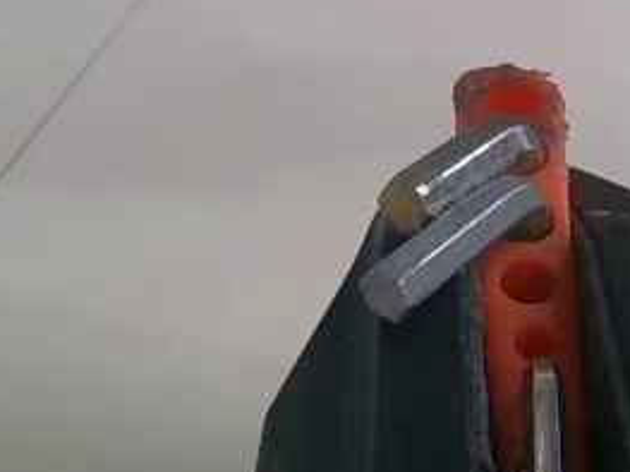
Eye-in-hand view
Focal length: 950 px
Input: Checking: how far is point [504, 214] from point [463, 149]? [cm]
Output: It's about 0.7cm.
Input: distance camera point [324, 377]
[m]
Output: About 0.067m from the camera.
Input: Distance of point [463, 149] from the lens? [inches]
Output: It's roughly 3.0in from the lens.
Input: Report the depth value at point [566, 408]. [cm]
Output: Its depth is about 7.1cm.
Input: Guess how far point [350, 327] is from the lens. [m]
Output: Looks like 0.070m.
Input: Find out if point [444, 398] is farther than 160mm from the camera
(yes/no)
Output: no
